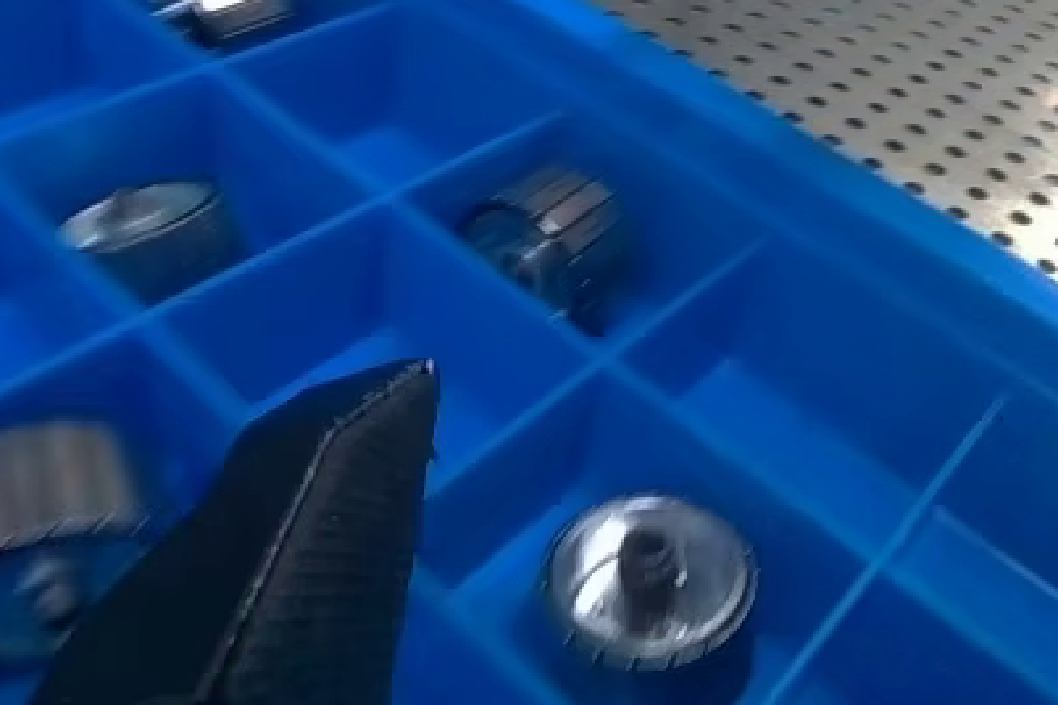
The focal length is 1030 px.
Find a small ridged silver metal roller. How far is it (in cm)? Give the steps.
Pixel: (40, 519)
Endpoints: (26, 663), (52, 422)
Size in the image = √((52 - 26)² + (663 - 422)²) = 242 px
Real size ≈ 3.5 cm
Distance from the camera = focal length × real size / size in the image = 1030 × 3.5 / 242 = 14.9 cm
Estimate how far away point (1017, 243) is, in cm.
30.4
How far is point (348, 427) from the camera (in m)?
0.081
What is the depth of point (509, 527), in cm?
18.0
